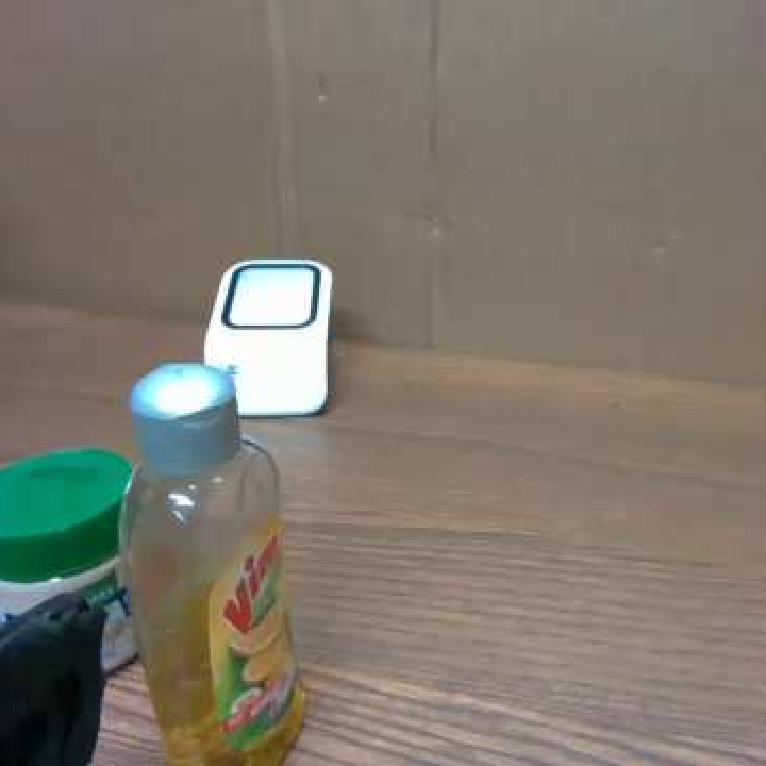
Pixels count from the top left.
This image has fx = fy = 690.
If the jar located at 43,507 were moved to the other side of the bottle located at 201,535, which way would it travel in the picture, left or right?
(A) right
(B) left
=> (A)
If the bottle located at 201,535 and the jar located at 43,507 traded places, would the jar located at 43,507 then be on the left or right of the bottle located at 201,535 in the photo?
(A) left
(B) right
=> (B)
